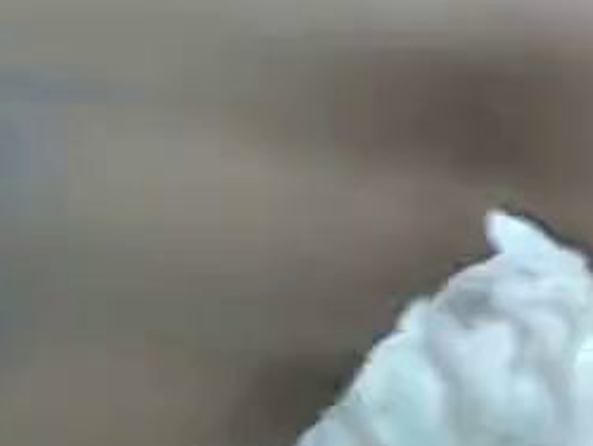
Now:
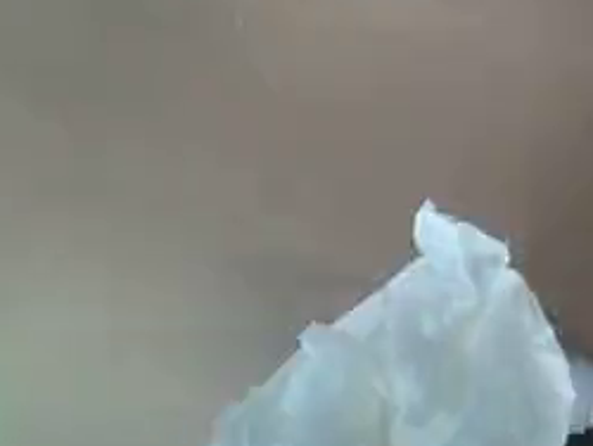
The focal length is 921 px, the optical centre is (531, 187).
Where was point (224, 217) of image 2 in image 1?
out of view
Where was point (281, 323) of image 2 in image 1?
out of view
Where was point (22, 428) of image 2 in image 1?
out of view
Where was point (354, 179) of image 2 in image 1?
out of view
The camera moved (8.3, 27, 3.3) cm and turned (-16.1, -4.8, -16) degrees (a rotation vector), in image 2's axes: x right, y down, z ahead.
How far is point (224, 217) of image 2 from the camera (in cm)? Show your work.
Same point in image 1: out of view, so can't triangulate
Depth: about 36.6 cm
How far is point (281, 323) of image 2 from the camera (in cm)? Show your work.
Same point in image 1: out of view, so can't triangulate
Depth: about 38.6 cm
